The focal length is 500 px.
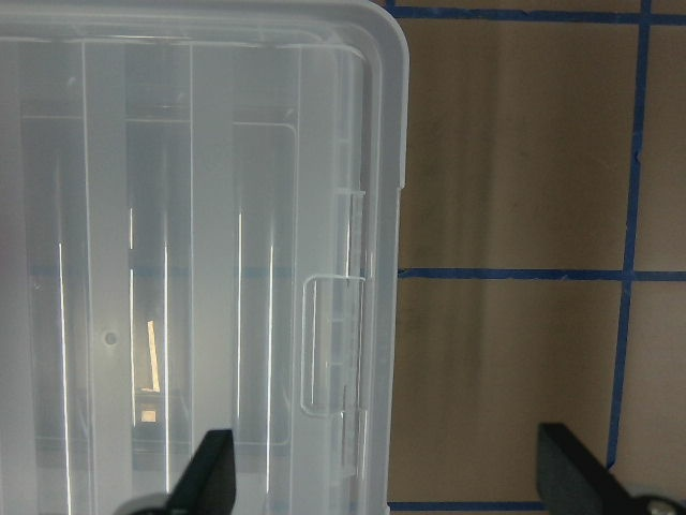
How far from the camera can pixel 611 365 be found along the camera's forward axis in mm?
492

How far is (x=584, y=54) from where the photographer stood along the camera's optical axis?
1.501 ft

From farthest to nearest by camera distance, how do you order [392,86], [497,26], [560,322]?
[560,322], [497,26], [392,86]

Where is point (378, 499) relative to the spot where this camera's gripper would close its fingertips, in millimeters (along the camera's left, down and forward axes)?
(-11, 103, 171)

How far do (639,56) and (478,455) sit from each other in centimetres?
41.0

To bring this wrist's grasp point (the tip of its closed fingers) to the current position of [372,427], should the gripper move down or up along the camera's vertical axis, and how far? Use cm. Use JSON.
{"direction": "down", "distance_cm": 5.0}

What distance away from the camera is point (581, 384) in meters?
0.49

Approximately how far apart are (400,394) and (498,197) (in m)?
0.21

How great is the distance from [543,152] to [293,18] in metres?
0.28

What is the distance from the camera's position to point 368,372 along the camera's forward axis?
1.006ft

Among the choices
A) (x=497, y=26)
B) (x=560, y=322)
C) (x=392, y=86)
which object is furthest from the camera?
(x=560, y=322)

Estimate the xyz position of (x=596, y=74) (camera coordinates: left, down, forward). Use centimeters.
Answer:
(-23.2, -16.9, 46.0)

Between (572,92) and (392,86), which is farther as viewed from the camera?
(572,92)

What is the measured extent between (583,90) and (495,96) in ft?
0.27

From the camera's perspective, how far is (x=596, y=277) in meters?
0.48

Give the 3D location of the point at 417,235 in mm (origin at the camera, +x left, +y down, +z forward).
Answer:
(-68, -21, 472)

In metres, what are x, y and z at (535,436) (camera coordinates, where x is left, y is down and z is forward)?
(-0.190, 0.179, 0.498)

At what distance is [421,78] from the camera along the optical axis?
456mm

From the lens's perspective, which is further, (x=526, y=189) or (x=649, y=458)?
(x=649, y=458)

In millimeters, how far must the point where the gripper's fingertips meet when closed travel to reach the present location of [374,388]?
149

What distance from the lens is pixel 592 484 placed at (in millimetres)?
112

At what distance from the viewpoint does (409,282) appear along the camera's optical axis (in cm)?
47.7

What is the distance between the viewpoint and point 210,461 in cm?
12.5

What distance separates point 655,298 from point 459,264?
197mm

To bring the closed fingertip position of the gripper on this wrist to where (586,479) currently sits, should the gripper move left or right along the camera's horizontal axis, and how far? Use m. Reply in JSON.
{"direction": "right", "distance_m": 0.044}

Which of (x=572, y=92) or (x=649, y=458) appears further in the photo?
(x=649, y=458)

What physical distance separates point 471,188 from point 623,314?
7.72 inches
